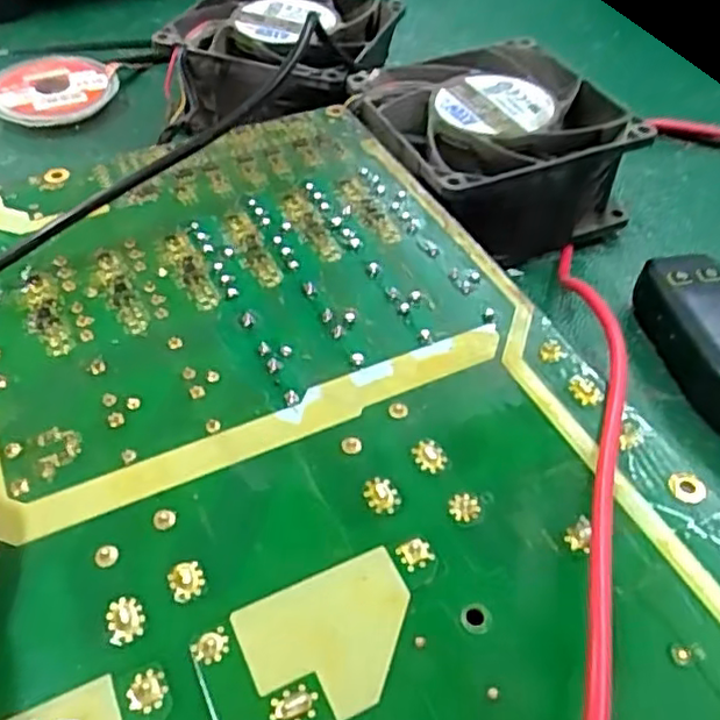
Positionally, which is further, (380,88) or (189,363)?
(380,88)

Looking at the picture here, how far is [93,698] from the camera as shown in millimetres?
123

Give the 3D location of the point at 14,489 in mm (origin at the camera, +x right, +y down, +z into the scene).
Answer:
(-71, 27, 149)

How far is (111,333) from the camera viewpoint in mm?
181

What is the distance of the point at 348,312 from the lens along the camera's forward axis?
0.186m

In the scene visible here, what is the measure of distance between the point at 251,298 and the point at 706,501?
11.6 centimetres

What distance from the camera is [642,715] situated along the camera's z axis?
0.406 feet

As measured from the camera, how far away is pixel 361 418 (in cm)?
16.5

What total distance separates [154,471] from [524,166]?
14.6 centimetres

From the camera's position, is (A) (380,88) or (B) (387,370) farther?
(A) (380,88)

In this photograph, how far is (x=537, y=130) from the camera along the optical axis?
0.807 feet

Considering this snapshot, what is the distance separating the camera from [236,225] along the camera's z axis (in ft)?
0.690

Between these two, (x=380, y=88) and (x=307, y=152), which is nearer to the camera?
(x=307, y=152)

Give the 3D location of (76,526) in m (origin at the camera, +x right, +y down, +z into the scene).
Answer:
(-0.057, 0.033, 0.145)

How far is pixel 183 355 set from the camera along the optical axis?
17.6cm

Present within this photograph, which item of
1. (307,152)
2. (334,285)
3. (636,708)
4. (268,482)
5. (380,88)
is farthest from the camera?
(380,88)

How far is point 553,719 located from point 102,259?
0.155m

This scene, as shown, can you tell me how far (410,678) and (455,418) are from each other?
0.190 ft

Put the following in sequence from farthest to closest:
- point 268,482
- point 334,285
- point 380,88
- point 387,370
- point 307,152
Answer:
point 380,88
point 307,152
point 334,285
point 387,370
point 268,482

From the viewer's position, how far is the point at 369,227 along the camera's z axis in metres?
0.212

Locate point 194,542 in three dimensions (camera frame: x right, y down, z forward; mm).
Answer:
(-33, 36, 143)

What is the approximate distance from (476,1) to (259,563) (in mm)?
438

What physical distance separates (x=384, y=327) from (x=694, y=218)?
6.34 inches
